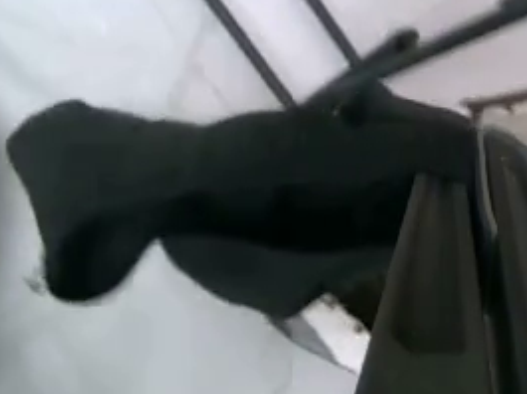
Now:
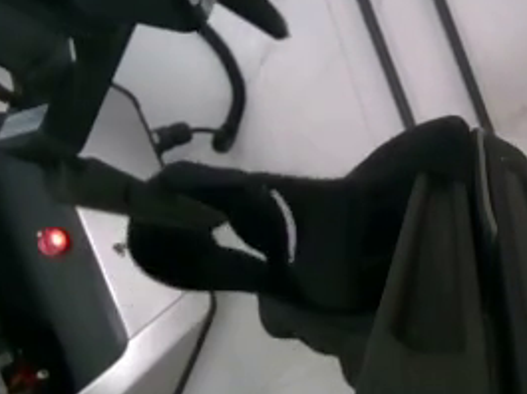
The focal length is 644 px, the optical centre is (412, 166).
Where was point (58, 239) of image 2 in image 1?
out of view
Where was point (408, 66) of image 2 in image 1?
out of view
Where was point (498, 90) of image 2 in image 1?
out of view
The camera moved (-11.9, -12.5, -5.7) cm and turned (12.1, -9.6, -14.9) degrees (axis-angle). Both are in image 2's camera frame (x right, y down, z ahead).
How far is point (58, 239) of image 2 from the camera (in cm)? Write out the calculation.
Match in image 1: out of view, so can't triangulate
Estimated depth ~ 60.9 cm
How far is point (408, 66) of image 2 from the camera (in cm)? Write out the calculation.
Match in image 1: out of view, so can't triangulate
Estimated depth ~ 108.8 cm
